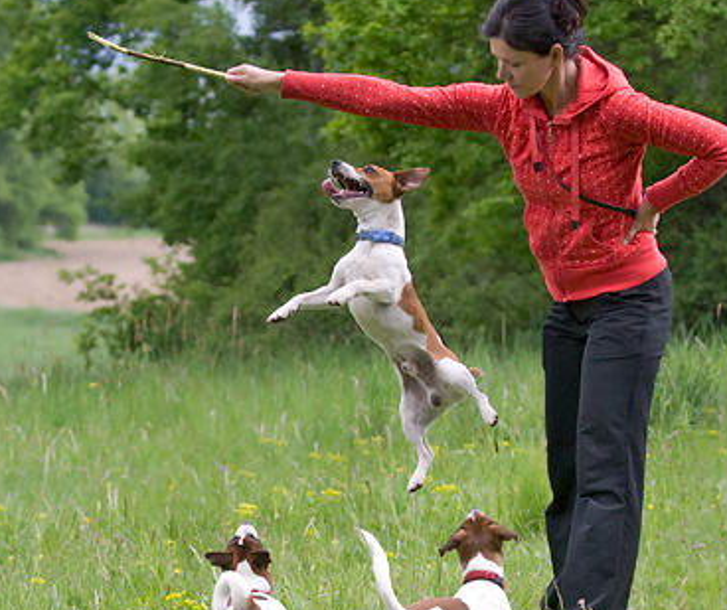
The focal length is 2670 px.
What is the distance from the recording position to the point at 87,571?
1267cm

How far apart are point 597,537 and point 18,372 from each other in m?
23.7

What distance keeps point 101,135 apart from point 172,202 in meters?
2.94

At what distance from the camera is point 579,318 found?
8.71 m

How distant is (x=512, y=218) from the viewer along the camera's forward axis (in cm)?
3055

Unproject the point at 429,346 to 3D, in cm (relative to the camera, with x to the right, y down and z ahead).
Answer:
(20, 13, 817)

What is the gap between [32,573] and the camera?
13.1m

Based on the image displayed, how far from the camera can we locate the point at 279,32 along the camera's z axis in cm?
4180

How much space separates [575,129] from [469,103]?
55 cm

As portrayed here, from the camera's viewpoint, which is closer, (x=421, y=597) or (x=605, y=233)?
(x=605, y=233)

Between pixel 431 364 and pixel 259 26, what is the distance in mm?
33690

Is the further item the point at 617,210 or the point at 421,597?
the point at 421,597

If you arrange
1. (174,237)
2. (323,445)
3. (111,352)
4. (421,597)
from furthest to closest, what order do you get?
(174,237), (111,352), (323,445), (421,597)

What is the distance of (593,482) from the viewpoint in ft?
27.9

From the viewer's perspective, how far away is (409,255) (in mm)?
38940

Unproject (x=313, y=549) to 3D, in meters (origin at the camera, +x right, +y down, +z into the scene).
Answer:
(-0.24, 1.16, 12.63)

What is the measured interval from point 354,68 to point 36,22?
17.7 meters

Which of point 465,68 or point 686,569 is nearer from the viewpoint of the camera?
point 686,569

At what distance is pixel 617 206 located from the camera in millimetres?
8291

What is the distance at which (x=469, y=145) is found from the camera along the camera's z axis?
28.3 m

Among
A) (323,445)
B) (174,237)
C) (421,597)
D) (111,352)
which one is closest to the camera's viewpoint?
(421,597)

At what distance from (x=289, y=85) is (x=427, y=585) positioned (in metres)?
3.09

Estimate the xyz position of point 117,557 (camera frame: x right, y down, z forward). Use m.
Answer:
(-1.20, 1.24, 13.01)
